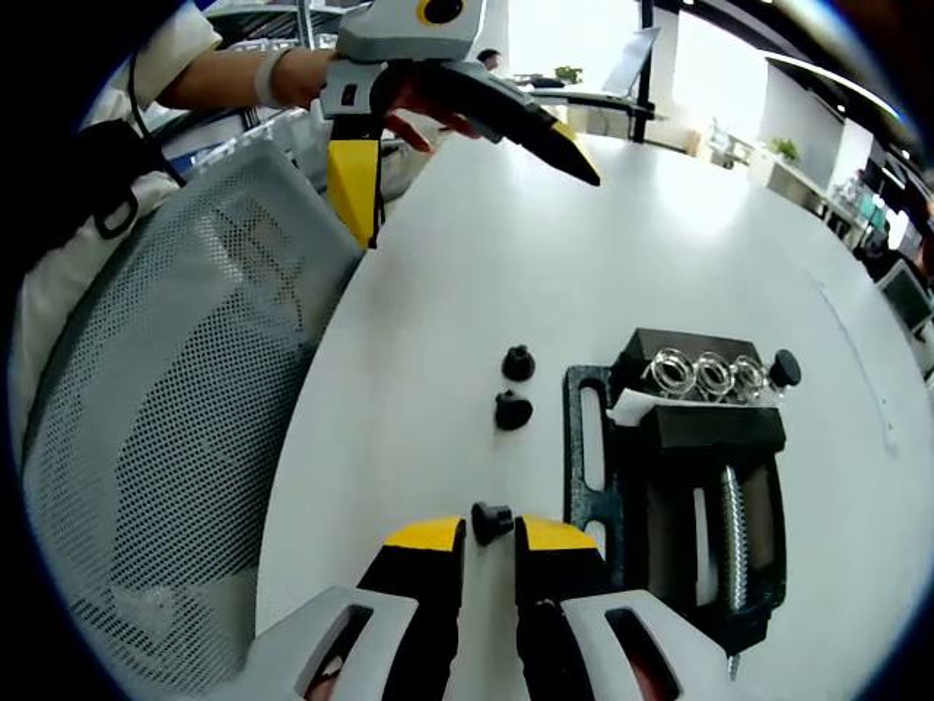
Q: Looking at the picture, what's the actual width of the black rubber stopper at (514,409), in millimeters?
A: It's about 18 millimeters across.
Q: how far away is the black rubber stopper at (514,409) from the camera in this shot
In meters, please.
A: 0.148 meters or so.
